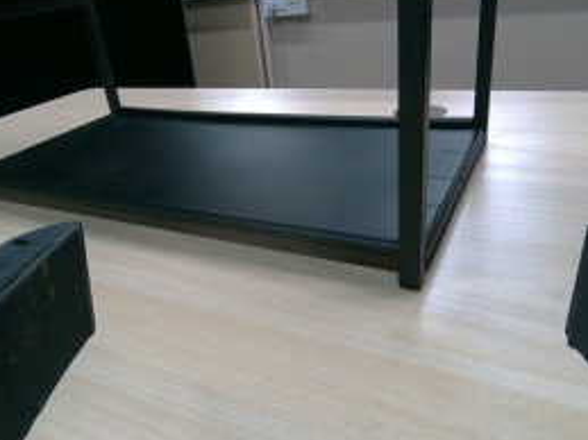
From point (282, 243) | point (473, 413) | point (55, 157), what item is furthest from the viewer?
point (55, 157)

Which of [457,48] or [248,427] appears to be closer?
[248,427]

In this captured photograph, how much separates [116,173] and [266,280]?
0.120m

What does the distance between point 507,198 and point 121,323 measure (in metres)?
0.152

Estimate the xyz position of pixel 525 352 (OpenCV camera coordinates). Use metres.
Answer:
(0.057, 0.033, 0.125)

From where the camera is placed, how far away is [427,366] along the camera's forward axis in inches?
4.86

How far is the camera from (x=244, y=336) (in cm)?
14.0

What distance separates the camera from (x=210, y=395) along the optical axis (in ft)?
0.398

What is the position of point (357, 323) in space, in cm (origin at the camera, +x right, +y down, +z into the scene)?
(1.8, 2.9, 14.1)

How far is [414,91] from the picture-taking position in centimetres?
12.0

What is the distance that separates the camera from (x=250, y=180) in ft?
0.714

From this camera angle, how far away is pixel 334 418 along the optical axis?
0.368 ft

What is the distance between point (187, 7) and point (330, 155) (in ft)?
3.764

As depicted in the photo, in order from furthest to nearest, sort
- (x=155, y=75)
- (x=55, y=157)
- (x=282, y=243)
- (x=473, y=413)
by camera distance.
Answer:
1. (x=155, y=75)
2. (x=55, y=157)
3. (x=282, y=243)
4. (x=473, y=413)

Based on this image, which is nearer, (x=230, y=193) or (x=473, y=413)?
(x=473, y=413)

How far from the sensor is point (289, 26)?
1166 millimetres

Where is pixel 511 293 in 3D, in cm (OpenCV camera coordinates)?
(6.4, 2.1, 14.6)

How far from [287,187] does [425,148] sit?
0.087 meters

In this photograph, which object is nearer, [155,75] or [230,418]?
[230,418]

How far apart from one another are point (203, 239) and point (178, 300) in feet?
0.128

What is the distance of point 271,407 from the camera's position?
0.384 feet

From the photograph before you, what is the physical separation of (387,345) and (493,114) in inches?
8.62

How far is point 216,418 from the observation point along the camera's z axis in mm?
115
